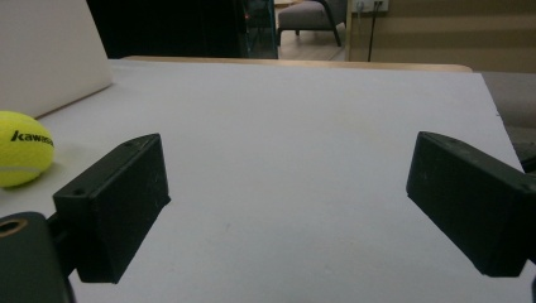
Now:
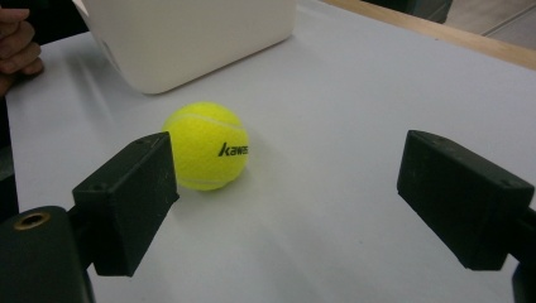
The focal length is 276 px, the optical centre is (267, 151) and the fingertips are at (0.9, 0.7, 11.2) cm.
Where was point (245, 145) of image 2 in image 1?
[45, 136]
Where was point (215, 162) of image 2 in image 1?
[9, 146]
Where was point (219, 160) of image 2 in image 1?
[12, 144]
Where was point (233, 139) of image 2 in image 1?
[26, 128]
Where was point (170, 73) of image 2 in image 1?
out of view
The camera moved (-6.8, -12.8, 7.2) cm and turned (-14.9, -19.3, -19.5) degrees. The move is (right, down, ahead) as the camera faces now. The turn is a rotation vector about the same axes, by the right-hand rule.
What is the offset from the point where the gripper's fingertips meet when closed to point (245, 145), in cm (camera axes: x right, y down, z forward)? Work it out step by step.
In image 1: (45, 136)
Lens distortion: small
With the camera's turn undone = (45, 136) rotated by (14.9, 19.3, 19.5) degrees = (184, 19)
Parallax in y = 19 - 145 = -126 px
Pixels from centre = 19 - 151 = -132 px
Depth = (focal length * move down - pixels from centre * move ahead) / parallax = (276 * (-12.8) - (-132) * 7.2) / (-126) = (-3532.8 - (-950.4)) / (-126) = -2582.4 / (-126) = 20.5 cm
Right of the camera = (x - centre x) * depth / focal length = (245 - 267) * 20.5 / 276 = -1.6 cm
Down from the camera = (y - centre y) * depth / focal length = (145 - 151) * 20.5 / 276 = -0.4 cm
Offset = (right, down, depth) - fingertips = (-1.6, -0.4, 20.5) - (0.9, 0.7, 11.2) = (-2.5, -1.1, 9.3) cm
Would the fingertips close on that exact spot? no
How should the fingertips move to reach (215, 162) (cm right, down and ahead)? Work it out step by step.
In image 1: (9, 146)
Lens distortion: small
With the camera's turn undone = (9, 146) rotated by (14.9, 19.3, 19.5) degrees = (158, 21)
Parallax in y = 21 - 162 = -141 px
Pixels from centre = 21 - 151 = -130 px
Depth = (focal length * move down - pixels from centre * move ahead) / parallax = (276 * (-12.8) - (-130) * 7.2) / (-141) = (-3532.8 - (-936)) / (-141) = -2596.8 / (-141) = 18.4 cm
Right of the camera = (x - centre x) * depth / focal length = (215 - 267) * 18.4 / 276 = -3.5 cm
Down from the camera = (y - centre y) * depth / focal length = (162 - 151) * 18.4 / 276 = 0.7 cm
Offset = (right, down, depth) - fingertips = (-3.5, 0.7, 18.4) - (0.9, 0.7, 11.2) = (-4.4, 0.0, 7.2) cm
Would the fingertips close on that exact spot? no
